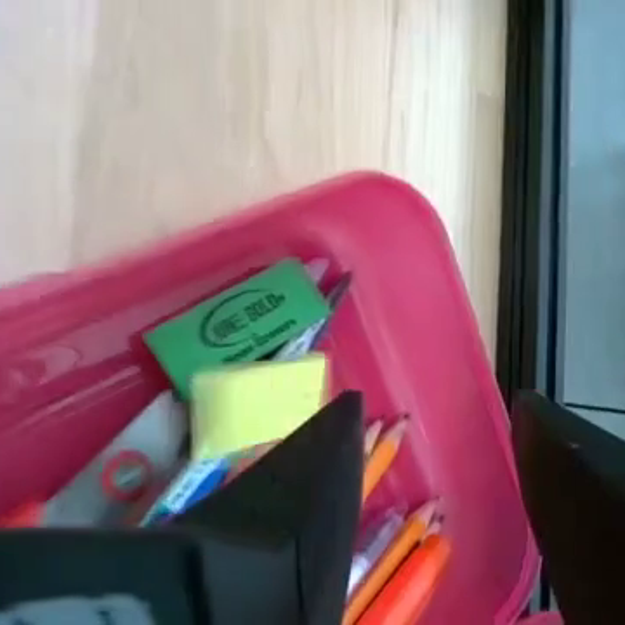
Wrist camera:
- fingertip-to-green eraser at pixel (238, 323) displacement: 4.7 cm to the left, then 0.3 cm up, then 3.7 cm forward
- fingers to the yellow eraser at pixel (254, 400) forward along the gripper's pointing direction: 2.4 cm
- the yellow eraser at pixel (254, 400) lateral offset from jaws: 4.2 cm to the left
